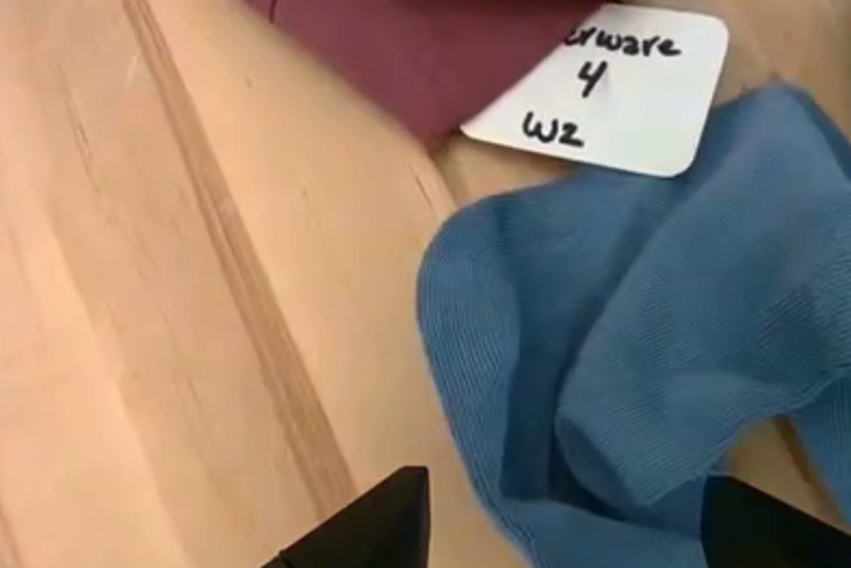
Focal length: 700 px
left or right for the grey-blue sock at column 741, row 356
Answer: right
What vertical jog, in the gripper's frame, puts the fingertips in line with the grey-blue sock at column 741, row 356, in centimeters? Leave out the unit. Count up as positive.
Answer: 1.7
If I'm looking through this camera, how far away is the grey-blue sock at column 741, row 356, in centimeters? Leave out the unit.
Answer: 12.3
